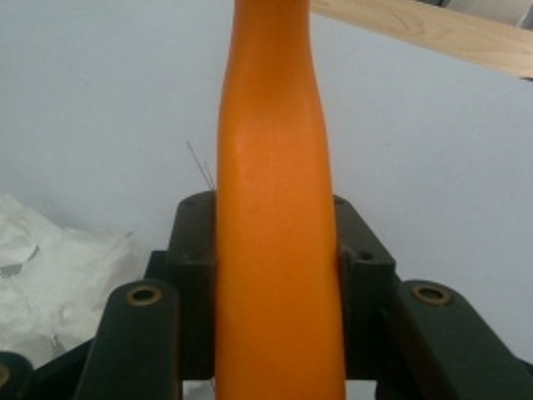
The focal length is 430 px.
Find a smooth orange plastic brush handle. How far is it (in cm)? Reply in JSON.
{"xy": [279, 369], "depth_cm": 7.3}
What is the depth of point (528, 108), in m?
0.241
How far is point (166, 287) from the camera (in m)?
0.075
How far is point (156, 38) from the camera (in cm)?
30.4
